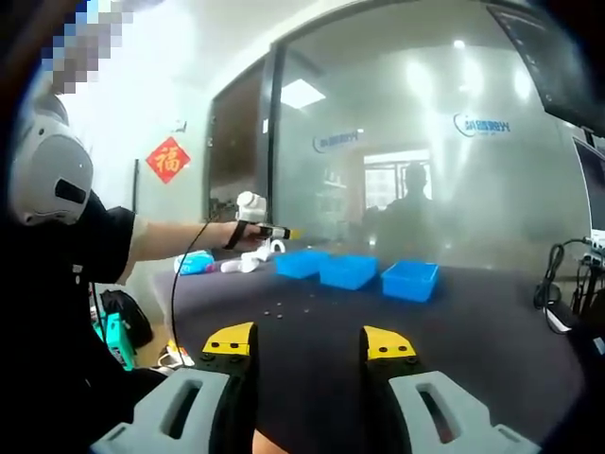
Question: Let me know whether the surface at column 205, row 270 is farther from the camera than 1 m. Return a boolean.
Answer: false

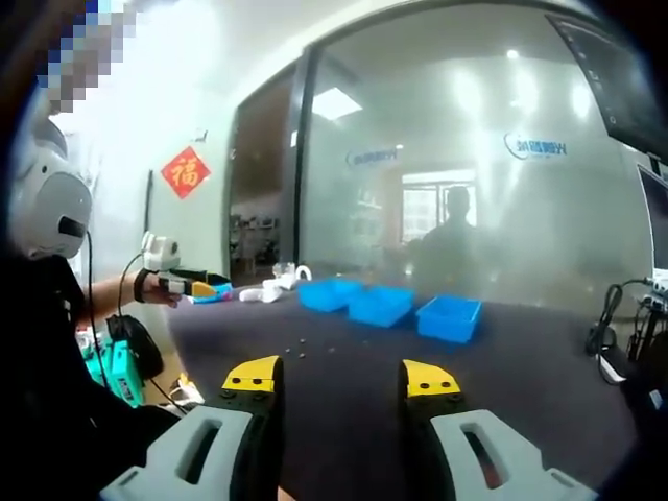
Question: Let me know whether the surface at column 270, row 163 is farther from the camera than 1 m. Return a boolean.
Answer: true

